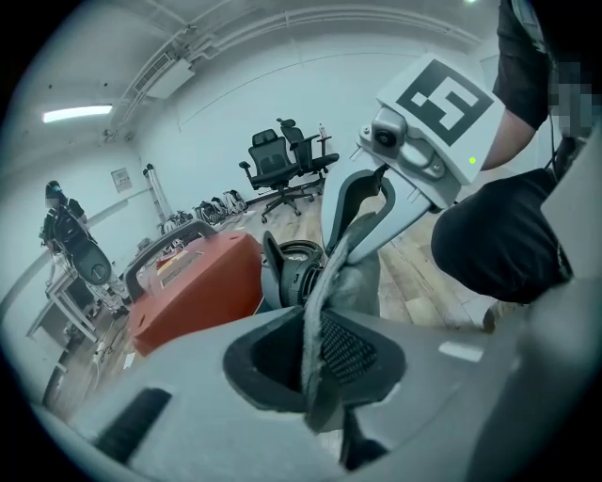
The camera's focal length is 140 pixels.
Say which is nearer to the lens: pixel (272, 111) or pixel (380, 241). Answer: Pixel (380, 241) is nearer the lens.
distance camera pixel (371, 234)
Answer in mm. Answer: The camera is 128 mm from pixel (371, 234).
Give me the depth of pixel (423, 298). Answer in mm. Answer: About 398 mm from the camera.
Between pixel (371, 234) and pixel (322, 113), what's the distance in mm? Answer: Around 2666 mm.
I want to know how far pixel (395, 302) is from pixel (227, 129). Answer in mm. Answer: Somewhere around 3225 mm.
